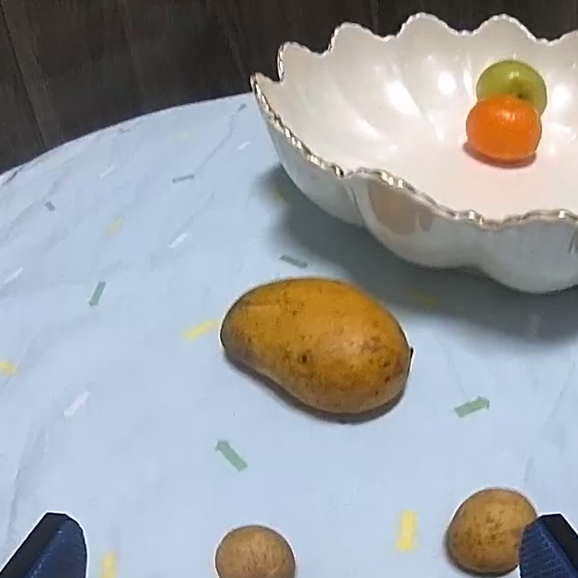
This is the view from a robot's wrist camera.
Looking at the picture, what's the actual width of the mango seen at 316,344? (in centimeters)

4.7

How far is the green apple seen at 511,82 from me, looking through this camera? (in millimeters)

308

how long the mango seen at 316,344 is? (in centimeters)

7.1

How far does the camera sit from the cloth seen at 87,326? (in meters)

0.247

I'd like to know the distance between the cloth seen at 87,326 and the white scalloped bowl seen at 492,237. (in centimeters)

17.8

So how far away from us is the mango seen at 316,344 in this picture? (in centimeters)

18.8

